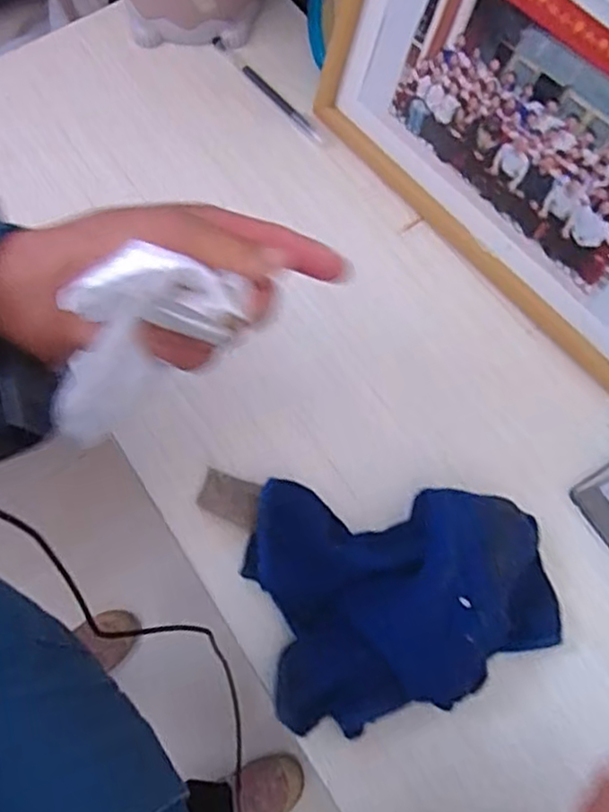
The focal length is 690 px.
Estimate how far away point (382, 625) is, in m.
0.360
